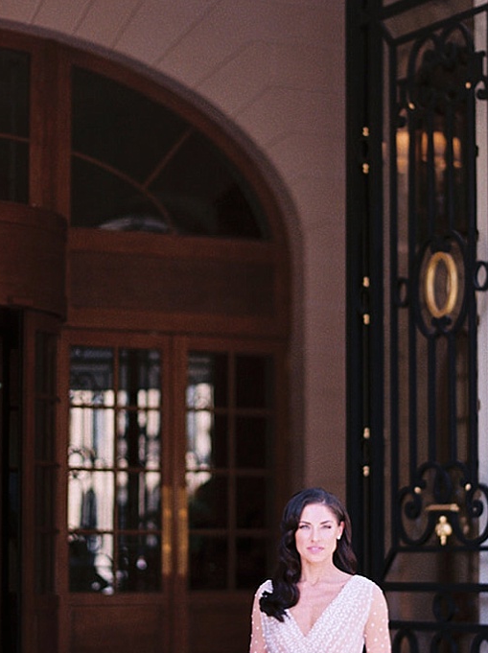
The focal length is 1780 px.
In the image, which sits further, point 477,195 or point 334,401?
point 334,401

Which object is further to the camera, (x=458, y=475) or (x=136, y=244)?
(x=136, y=244)

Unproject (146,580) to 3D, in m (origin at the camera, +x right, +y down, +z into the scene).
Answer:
(-0.76, 1.97, 13.70)

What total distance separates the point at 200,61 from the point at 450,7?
2259mm

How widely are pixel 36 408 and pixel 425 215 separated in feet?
19.8

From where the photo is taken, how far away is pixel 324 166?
45.8 ft

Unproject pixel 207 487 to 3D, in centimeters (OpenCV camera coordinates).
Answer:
(-29, 127, 1394)

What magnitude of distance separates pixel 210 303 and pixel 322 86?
1.91 metres

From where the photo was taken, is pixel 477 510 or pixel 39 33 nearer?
pixel 477 510

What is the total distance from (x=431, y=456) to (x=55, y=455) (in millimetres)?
6380

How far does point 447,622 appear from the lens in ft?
23.4

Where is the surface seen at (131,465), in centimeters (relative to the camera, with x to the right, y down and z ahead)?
(-87, 107, 1371)

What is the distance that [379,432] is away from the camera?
7.57 metres

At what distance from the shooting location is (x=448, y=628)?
23.4ft

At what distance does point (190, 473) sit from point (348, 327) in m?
6.32

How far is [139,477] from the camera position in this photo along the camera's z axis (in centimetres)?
1372

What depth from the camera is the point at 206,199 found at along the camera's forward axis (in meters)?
14.0

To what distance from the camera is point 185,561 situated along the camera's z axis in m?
13.7

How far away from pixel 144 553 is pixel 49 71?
3734 millimetres

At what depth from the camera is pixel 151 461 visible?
45.2 ft

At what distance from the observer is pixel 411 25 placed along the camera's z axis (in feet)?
43.2
